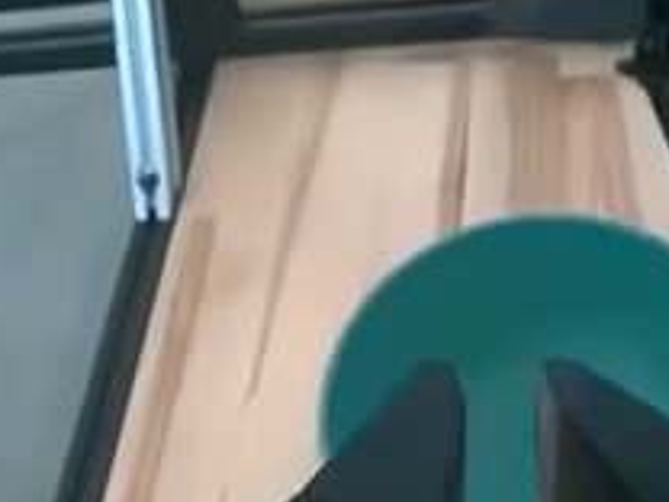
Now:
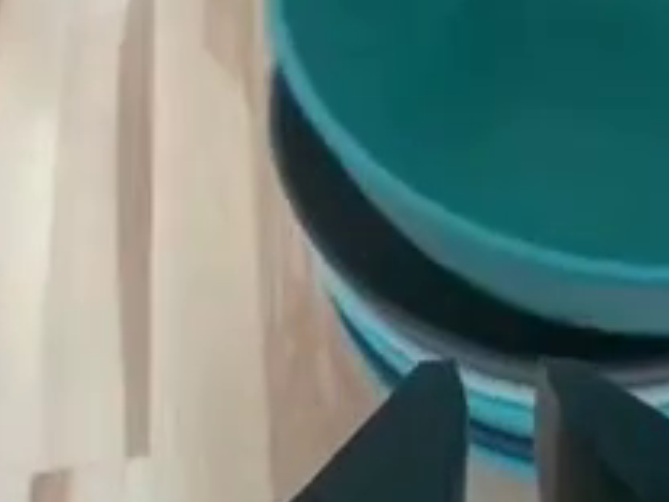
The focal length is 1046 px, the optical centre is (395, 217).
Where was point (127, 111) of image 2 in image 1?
hidden
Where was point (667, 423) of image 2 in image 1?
on the gripper
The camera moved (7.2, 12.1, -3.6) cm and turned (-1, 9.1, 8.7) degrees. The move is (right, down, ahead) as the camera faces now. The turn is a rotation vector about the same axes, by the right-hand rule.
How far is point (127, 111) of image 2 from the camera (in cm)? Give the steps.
Same point in image 1: hidden, so can't triangulate
Depth ≈ 46.1 cm
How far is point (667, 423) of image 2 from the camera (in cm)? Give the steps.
Same point in image 1: it moves with the camera, so can't triangulate
Depth ≈ 8.6 cm
